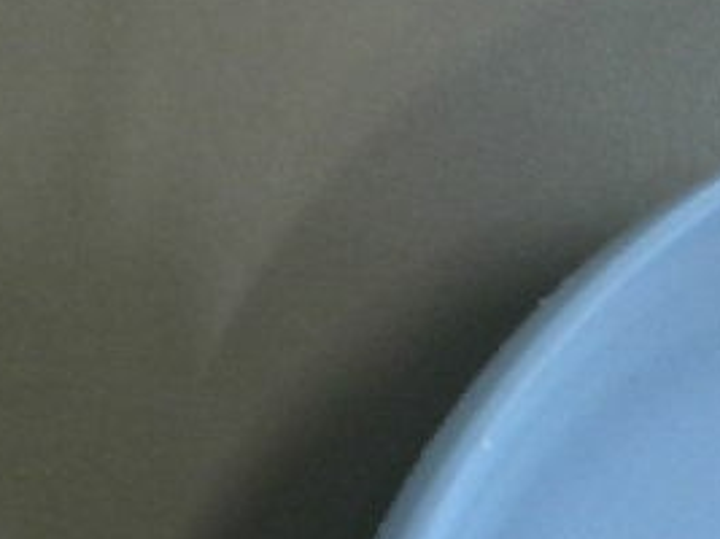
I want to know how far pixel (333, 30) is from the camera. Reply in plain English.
It's 162 mm away.
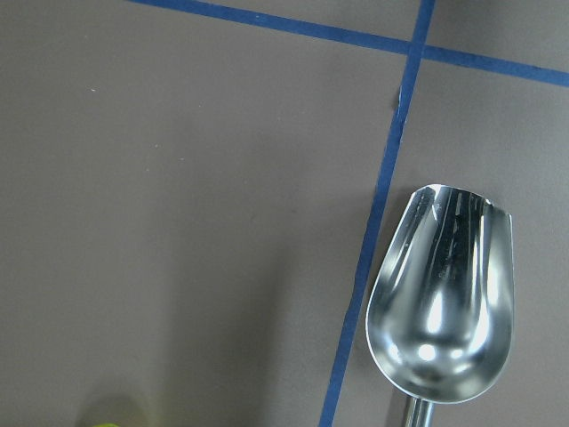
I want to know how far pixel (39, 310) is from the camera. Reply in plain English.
It's 341 mm away.
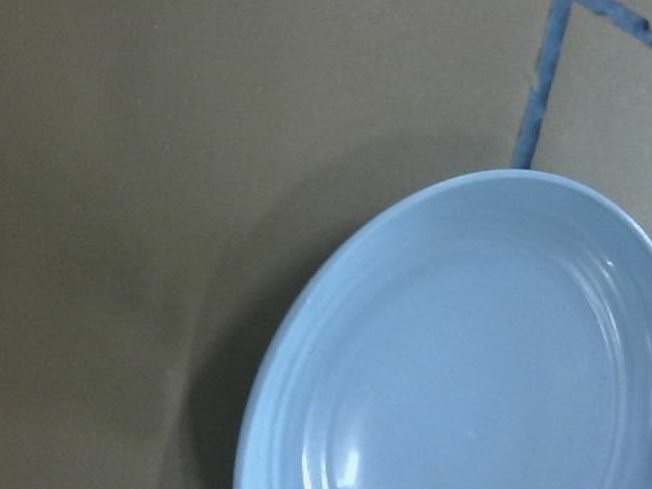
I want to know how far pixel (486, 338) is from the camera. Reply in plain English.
It's 239 mm away.
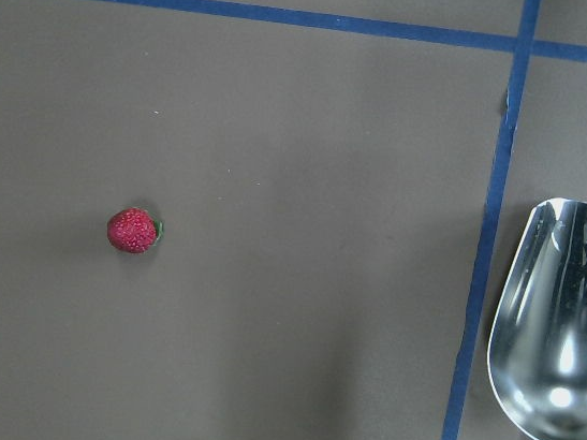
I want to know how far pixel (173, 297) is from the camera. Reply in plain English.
It's 355 mm away.
